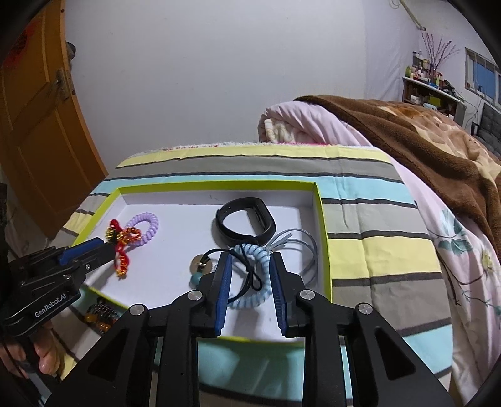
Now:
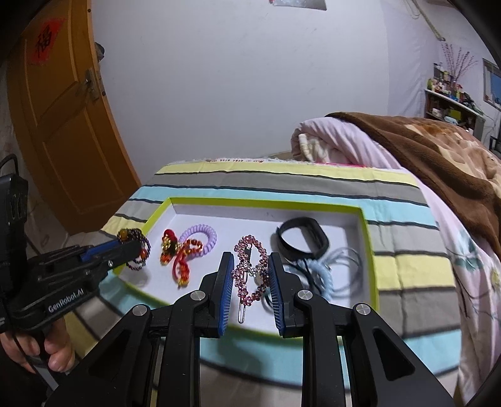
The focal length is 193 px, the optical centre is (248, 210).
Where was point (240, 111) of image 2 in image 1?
[210, 102]
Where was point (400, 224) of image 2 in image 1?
[369, 202]
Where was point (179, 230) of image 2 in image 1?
[124, 220]
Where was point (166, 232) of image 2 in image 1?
[112, 222]
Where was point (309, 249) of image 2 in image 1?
[253, 233]
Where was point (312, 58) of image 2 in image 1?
[284, 46]
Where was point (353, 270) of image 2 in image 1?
[306, 256]
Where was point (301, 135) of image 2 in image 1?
[266, 121]
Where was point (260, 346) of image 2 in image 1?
hidden
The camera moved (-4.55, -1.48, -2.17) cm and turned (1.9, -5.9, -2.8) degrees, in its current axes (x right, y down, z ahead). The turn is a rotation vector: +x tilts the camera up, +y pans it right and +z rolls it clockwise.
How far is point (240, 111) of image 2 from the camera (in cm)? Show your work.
Match in image 1: (210, 102)
Lens distortion: too large to triangulate
Depth ≈ 112.7 cm
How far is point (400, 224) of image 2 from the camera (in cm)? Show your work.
Match in image 1: (369, 202)
Lens distortion: too large to triangulate
Depth ≈ 20.2 cm
